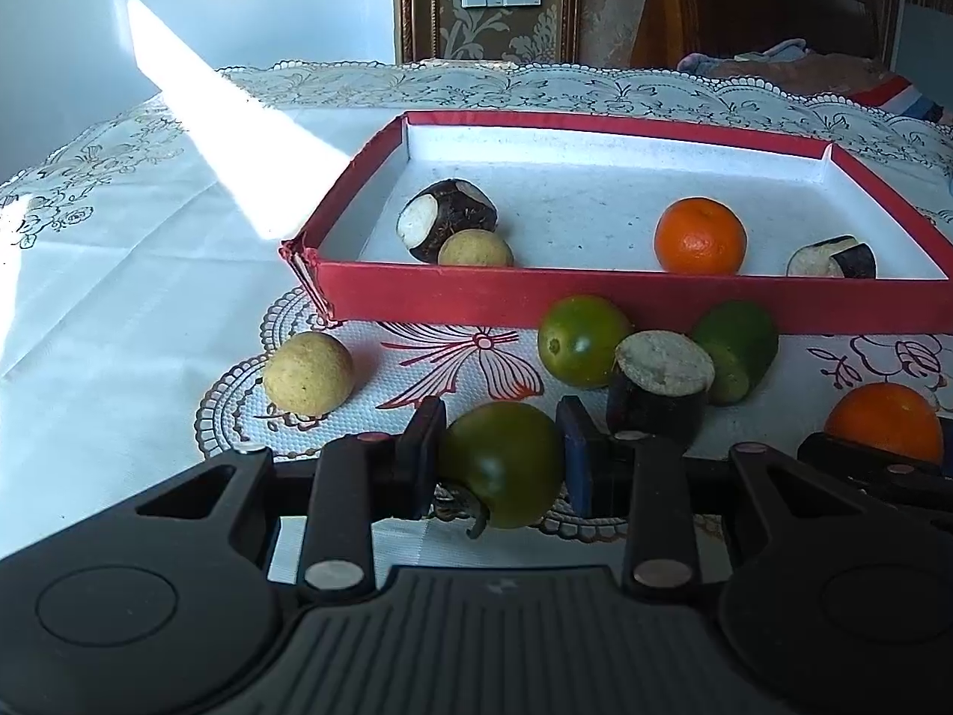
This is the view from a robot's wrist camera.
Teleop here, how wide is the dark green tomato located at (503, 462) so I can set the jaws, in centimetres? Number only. 3.1
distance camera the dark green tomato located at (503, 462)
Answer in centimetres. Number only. 12.3
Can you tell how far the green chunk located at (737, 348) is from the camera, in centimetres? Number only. 17.6
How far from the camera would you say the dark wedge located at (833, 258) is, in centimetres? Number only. 20.9
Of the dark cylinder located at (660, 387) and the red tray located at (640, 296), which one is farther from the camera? red tray
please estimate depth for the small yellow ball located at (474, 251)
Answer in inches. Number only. 9.0
